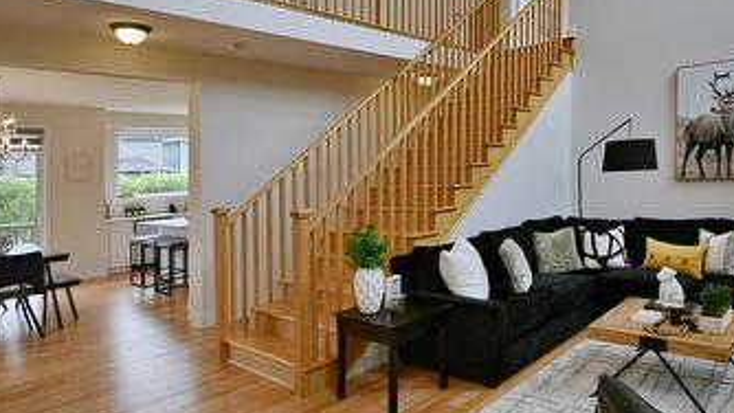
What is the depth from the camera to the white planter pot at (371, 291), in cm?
325.2
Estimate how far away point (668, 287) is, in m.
3.328
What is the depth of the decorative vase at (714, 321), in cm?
307.2
